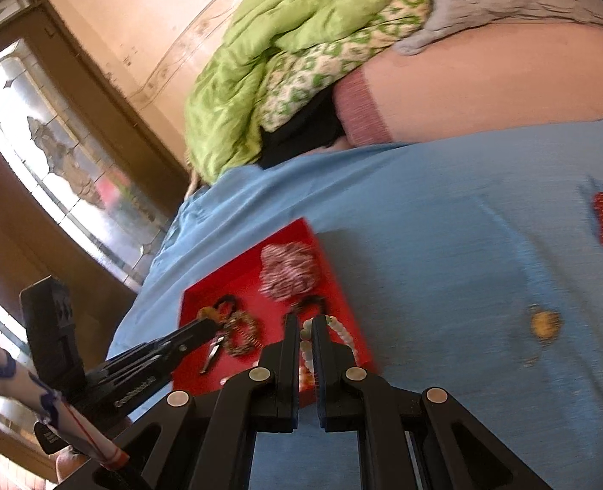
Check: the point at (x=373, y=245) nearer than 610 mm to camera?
Yes.

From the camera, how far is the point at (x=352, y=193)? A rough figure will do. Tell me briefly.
The point at (x=352, y=193) is at a depth of 415 mm.

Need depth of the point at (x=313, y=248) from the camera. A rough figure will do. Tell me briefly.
The depth of the point at (x=313, y=248) is 353 mm.

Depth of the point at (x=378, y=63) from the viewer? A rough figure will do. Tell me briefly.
From the lens, the point at (x=378, y=63) is about 400 mm away.

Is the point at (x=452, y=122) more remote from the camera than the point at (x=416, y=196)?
Yes.

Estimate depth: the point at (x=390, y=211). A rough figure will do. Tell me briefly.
The z-distance from the camera to the point at (x=390, y=211) is 336 mm.

